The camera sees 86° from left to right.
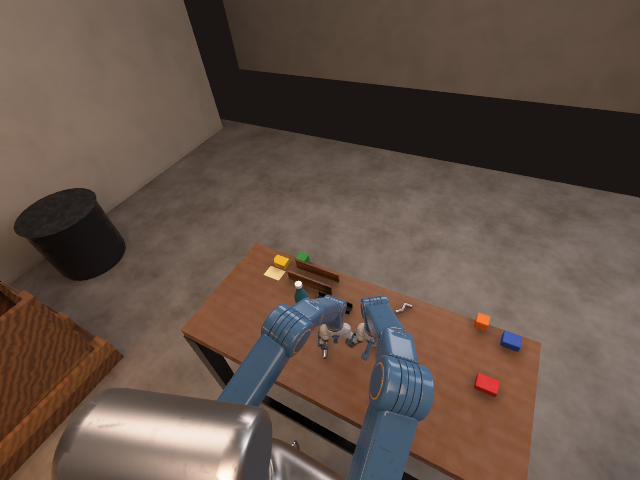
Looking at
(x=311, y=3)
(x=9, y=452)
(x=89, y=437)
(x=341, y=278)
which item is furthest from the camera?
(x=311, y=3)

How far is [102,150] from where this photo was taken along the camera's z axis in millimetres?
3211

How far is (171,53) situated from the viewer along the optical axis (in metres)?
3.553

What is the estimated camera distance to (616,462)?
5.434 ft

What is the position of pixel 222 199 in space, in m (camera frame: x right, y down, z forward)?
(-0.970, -0.403, 3.409)

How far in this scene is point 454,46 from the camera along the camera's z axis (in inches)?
167.65

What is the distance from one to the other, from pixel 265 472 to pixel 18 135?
334.1cm

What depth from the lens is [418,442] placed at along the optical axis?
3.523 feet

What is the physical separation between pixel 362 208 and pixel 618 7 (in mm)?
3256

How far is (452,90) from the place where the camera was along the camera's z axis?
460.9 cm

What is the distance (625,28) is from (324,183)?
3410mm

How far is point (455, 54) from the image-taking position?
4311 millimetres

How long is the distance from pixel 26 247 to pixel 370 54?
456.9 centimetres

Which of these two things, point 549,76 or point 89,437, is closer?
point 89,437

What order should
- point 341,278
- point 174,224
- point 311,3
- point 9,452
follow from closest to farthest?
point 341,278
point 9,452
point 174,224
point 311,3

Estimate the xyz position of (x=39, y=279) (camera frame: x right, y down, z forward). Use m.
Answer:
(-2.339, 0.329, 2.857)

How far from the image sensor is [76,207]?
260.4 centimetres

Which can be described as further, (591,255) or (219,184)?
(219,184)

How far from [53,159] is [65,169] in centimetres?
12.3

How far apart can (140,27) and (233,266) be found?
2.445 metres

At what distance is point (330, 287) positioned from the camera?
4.775ft

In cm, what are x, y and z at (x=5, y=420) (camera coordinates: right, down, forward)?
(-161.0, 92.4, 175.5)

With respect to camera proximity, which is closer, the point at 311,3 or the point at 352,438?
the point at 352,438
